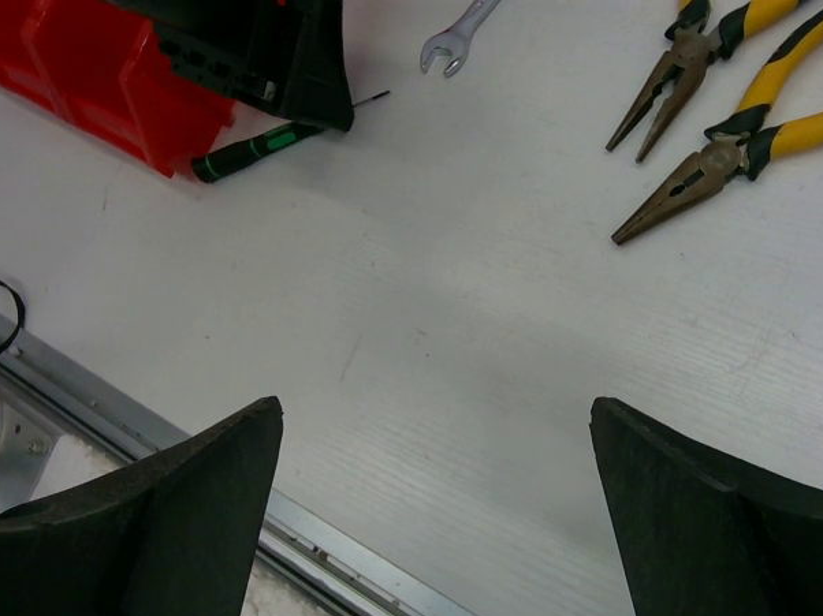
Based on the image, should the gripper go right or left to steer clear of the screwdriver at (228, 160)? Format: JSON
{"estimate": "right"}
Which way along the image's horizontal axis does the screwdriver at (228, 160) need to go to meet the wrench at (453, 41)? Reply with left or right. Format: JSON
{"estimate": "right"}
